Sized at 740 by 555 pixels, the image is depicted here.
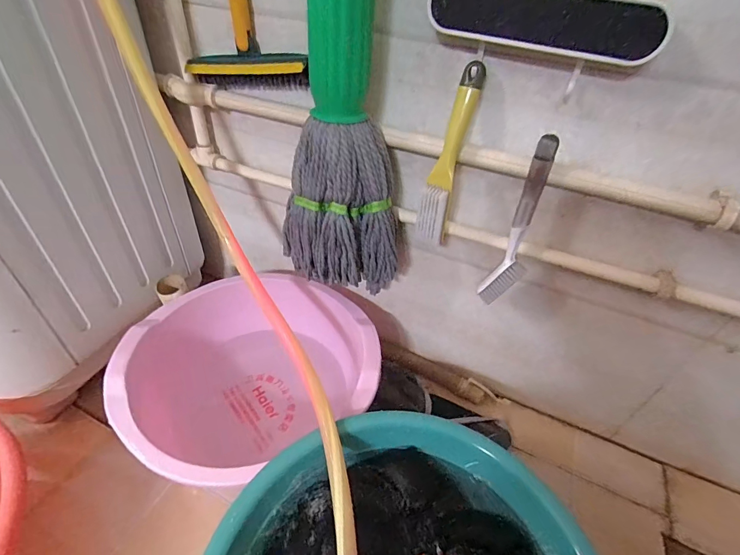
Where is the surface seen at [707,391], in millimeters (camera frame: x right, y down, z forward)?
(548, 185, 617)

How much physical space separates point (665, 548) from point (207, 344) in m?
0.844

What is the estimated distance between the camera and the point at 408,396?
743mm

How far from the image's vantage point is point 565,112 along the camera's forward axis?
1.443 ft

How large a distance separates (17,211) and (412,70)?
52.8 cm

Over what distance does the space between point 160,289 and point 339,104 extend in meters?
0.476

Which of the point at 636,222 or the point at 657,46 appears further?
the point at 636,222

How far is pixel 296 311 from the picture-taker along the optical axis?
0.752 metres

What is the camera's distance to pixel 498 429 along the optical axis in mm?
714

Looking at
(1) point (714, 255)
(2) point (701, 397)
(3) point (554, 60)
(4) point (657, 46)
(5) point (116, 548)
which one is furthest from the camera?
(2) point (701, 397)

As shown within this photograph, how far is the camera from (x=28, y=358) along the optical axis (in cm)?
54.3

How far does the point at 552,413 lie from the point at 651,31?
665mm

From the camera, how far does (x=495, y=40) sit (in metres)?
0.396

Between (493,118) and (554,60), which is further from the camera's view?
(493,118)

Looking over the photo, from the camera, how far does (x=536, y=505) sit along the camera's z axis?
1.529 ft

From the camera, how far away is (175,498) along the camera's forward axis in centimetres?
60.8

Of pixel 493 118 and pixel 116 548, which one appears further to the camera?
pixel 116 548

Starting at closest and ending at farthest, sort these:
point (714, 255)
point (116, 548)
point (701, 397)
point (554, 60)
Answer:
1. point (554, 60)
2. point (714, 255)
3. point (116, 548)
4. point (701, 397)

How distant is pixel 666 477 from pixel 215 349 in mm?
859

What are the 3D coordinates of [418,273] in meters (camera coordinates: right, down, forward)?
(0.087, -0.006, 0.680)

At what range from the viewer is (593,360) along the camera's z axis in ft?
2.171

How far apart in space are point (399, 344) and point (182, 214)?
504mm

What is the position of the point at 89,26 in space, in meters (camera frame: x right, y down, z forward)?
(-0.356, -0.318, 0.482)
